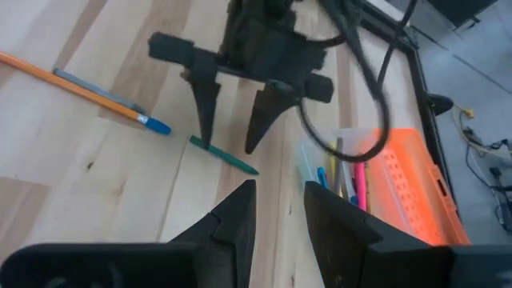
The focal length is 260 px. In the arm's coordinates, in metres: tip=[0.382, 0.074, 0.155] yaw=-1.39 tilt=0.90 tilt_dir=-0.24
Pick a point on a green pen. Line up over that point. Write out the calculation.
Green pen: at (230, 159)
Spot straight below the gripper: (185, 232)
Error right in the picture ≈ 0.040 m
Error up in the picture ≈ 0.081 m
Picture right, in the arm's axes = (cos(yaw), sin(yaw)) = (cos(-1.39), sin(-1.39)) = (0.180, -0.984)
Picture up, in the arm's axes = (-sin(yaw), cos(yaw)) = (0.984, 0.180)
Move = error right · picture right + error up · picture up = 0.040 · (0.180, -0.984) + 0.081 · (0.984, 0.180) = (0.087, -0.025) m
New position = tip + move = (0.382, 0.074) + (0.087, -0.025) = (0.469, 0.049) m
Distance to move = √(0.087² + (-0.025)²) = 0.091 m
Lined up already (within 0.02 m)? 0.091 ≥ 0.02, so no
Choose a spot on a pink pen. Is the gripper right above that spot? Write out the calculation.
Pink pen: at (360, 176)
Spot straight below the gripper: (185, 232)
Error right in the picture ≈ 0.226 m
Error up in the picture ≈ 0.085 m
Picture right, in the arm's axes = (cos(yaw), sin(yaw)) = (cos(-1.39), sin(-1.39)) = (0.180, -0.984)
Picture up, in the arm's axes = (-sin(yaw), cos(yaw)) = (0.984, 0.180)
Move = error right · picture right + error up · picture up = 0.226 · (0.180, -0.984) + 0.085 · (0.984, 0.180) = (0.124, -0.207) m
New position = tip + move = (0.382, 0.074) + (0.124, -0.207) = (0.506, -0.133) m
Distance to move = √(0.124² + (-0.207)²) = 0.241 m
Lined up (within 0.02 m)? 0.241 ≥ 0.02, so no
